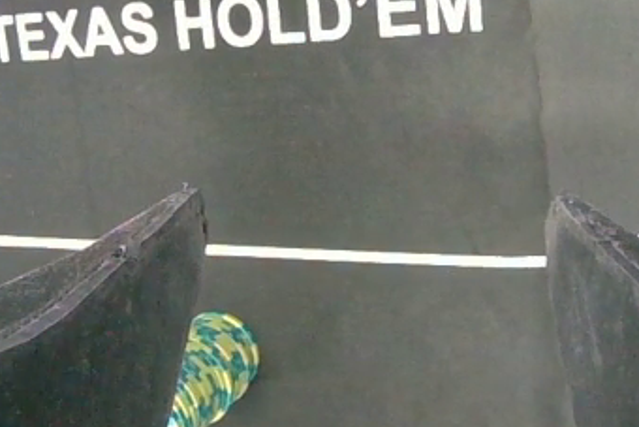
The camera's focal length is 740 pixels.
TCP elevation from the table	15 cm
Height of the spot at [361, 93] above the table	0 cm
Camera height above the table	28 cm
